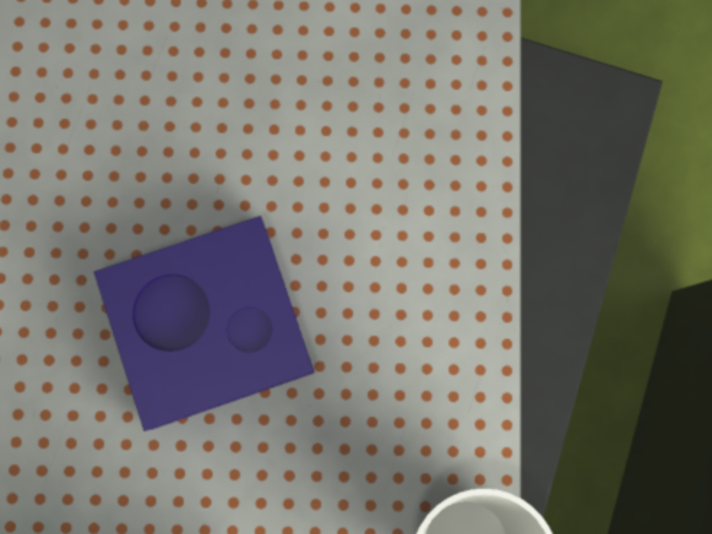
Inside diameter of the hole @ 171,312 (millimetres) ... 48 mm
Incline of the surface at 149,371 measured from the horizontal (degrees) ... 0°
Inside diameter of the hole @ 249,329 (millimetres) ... 28 mm
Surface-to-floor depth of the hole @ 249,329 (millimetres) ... 4 mm
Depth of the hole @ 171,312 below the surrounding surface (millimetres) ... 9 mm
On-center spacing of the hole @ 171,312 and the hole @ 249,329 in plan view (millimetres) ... 50 mm
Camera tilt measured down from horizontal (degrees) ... 83°
